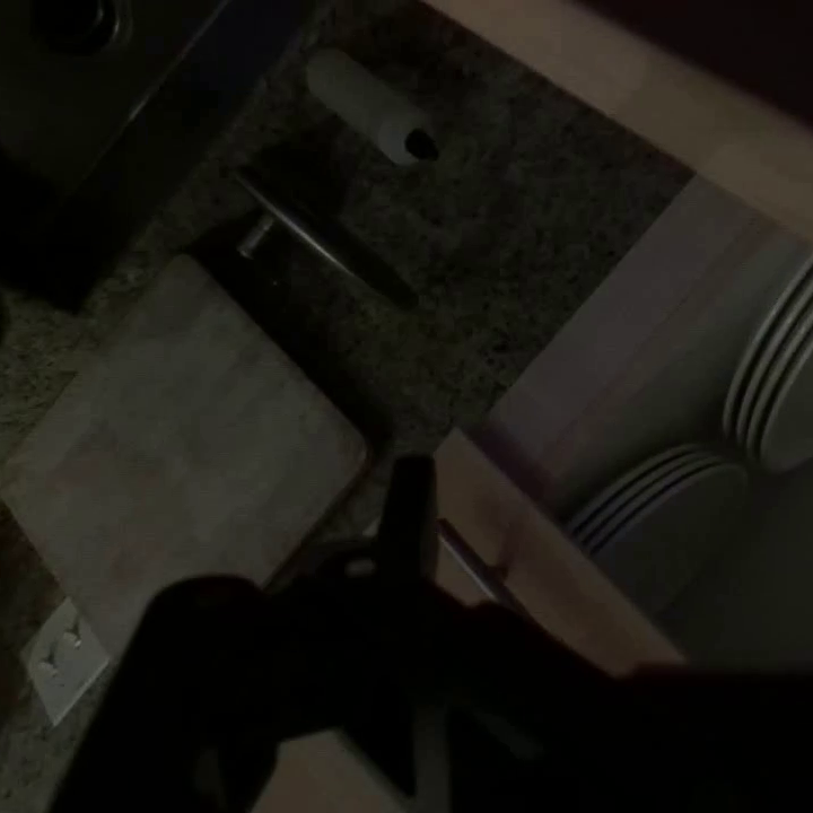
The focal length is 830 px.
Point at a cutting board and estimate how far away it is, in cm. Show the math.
Pixel: (188, 461)
Opposite edges: (57, 577), (285, 356)
Span in pixels = √((285 - 57)² + (577 - 356)²) = 318 px
Actual span ≈ 37.6 cm
Depth = focal length × actual span / span in pixels = 830 × 37.6 / 318 = 98.1 cm
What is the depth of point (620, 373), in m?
0.48
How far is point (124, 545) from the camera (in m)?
0.93
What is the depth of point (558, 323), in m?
0.84
